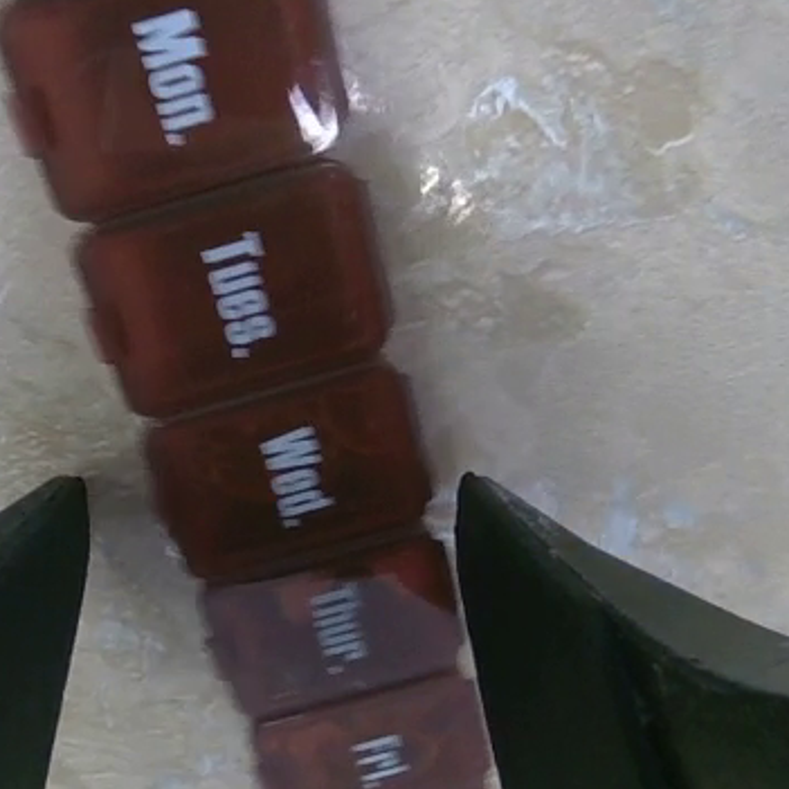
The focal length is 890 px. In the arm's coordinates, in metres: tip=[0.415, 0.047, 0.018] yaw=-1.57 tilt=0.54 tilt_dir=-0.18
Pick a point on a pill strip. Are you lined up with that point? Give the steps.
Pill strip: at (230, 273)
Spot straight below the gripper: (267, 495)
Gap right in the image ≈ -0.006 m
Gap up in the image ≈ 0.043 m
Image right, in the arm's axes = (cos(yaw), sin(yaw)) = (cos(-1.57), sin(-1.57)) = (0.001, -1.000)
Image up, in the arm's axes = (-sin(yaw), cos(yaw)) = (1.000, 0.001)
Move = gap right × image right + gap up × image up = -0.006 × (0.001, -1.000) + 0.043 × (1.000, 0.001) = (0.043, 0.006) m
Target = tip + move = (0.415, 0.047) + (0.043, 0.006) = (0.458, 0.053) m
Length of the move = √(0.043² + 0.006²) = 0.043 m
Lined up (within 0.02 m)? 0.043 ≥ 0.02, so no
